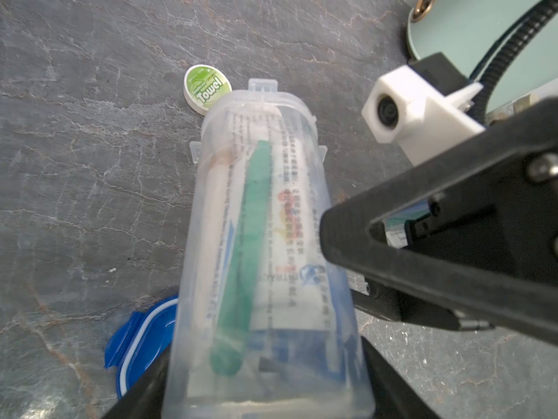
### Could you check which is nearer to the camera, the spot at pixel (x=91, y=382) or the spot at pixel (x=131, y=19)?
spot at pixel (x=91, y=382)

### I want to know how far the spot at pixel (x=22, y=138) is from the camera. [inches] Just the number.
6

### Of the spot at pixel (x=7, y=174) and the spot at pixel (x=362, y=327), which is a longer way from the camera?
spot at pixel (x=362, y=327)

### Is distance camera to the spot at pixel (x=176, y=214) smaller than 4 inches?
no

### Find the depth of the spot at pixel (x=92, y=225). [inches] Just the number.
6

